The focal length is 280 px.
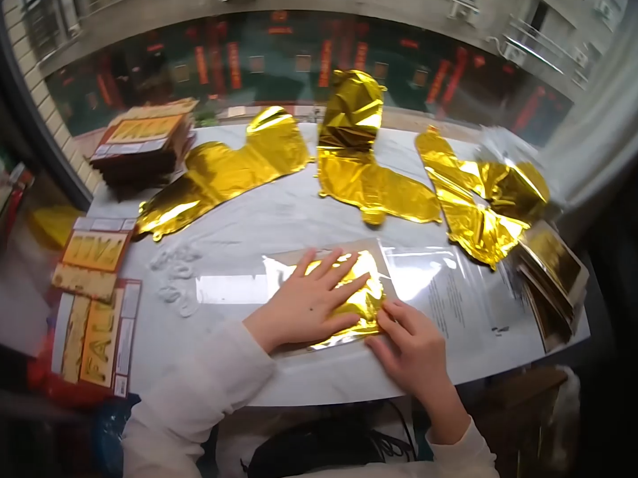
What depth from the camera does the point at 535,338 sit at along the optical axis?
388 mm

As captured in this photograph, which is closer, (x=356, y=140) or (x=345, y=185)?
(x=345, y=185)

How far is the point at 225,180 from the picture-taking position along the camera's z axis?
20.20 inches

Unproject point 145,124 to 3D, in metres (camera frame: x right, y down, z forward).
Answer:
(-0.355, -0.247, 0.451)

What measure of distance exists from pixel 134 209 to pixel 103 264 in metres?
0.133

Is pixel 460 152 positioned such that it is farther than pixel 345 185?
Yes

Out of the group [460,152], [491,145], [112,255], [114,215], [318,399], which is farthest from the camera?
[460,152]

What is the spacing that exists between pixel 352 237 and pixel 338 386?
24.6 centimetres

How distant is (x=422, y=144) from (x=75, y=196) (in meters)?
1.112

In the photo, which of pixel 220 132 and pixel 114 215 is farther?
pixel 220 132

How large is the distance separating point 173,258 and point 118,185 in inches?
9.82

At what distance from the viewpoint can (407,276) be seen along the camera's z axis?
17.33 inches

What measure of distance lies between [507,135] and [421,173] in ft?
1.067

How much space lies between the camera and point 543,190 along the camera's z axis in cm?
48.8

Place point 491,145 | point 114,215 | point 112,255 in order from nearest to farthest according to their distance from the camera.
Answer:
point 112,255
point 114,215
point 491,145

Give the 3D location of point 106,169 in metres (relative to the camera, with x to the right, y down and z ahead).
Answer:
(-0.450, -0.161, 0.444)

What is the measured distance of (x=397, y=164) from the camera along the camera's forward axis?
578 mm

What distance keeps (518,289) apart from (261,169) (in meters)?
0.585

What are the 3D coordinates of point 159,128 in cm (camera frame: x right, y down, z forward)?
(-30.5, -22.3, 43.7)

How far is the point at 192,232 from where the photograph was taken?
1.457ft

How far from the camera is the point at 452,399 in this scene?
29.9cm

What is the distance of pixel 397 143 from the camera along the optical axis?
628 millimetres

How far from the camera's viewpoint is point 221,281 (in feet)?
1.325
